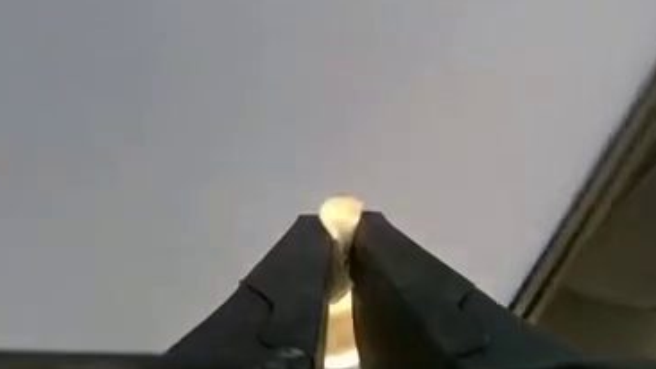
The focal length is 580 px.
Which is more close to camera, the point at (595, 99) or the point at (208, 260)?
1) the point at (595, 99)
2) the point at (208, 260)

2

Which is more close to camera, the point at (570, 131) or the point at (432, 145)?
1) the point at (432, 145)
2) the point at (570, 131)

1

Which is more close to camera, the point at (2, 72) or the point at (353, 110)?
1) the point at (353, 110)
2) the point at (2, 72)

2

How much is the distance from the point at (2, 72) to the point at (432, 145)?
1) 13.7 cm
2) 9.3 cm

1

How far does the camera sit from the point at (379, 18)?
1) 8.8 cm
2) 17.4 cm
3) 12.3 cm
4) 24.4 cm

2

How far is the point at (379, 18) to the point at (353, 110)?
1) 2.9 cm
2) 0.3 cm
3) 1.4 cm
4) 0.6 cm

1

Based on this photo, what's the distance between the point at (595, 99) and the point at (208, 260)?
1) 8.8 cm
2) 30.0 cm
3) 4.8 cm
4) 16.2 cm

4

